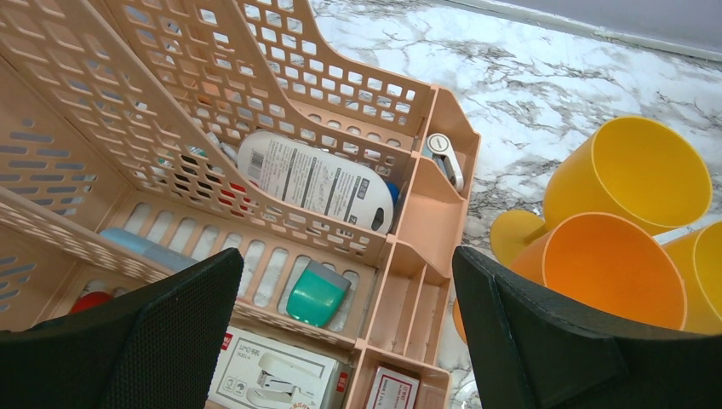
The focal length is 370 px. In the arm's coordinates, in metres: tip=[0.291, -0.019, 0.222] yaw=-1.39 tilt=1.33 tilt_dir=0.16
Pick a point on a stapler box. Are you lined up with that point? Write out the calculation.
Stapler box: at (272, 375)
Going straight down, the gripper lands at: (328, 328)
Offset right in the image ~ -0.040 m
Offset up in the image ~ -0.040 m
Image right, in the arm's axes = (cos(yaw), sin(yaw)) = (cos(-1.39), sin(-1.39)) = (0.180, -0.984)
Image up, in the arm's axes = (-sin(yaw), cos(yaw)) = (0.984, 0.180)
Move = offset right * image right + offset up * image up = -0.040 * (0.180, -0.984) + (-0.040) * (0.984, 0.180) = (-0.047, 0.032) m
Target = tip + move = (0.291, -0.019) + (-0.047, 0.032) = (0.244, 0.013) m
Length of the move = sqrt((-0.047)**2 + 0.032**2) = 0.057 m
Lined up (within 0.02 m)? 0.057 >= 0.02, so no
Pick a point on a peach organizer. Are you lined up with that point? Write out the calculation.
Peach organizer: at (134, 76)
Going straight down, the gripper lands at: (328, 328)
Offset right in the image ~ -0.110 m
Offset up in the image ~ 0.095 m
Image right, in the arm's axes = (cos(yaw), sin(yaw)) = (cos(-1.39), sin(-1.39)) = (0.180, -0.984)
Image up, in the arm's axes = (-sin(yaw), cos(yaw)) = (0.984, 0.180)
Move = offset right * image right + offset up * image up = -0.110 * (0.180, -0.984) + 0.095 * (0.984, 0.180) = (0.074, 0.125) m
Target = tip + move = (0.291, -0.019) + (0.074, 0.125) = (0.365, 0.106) m
Length of the move = sqrt(0.074**2 + 0.125**2) = 0.145 m
Lined up (within 0.02 m)? 0.145 >= 0.02, so no
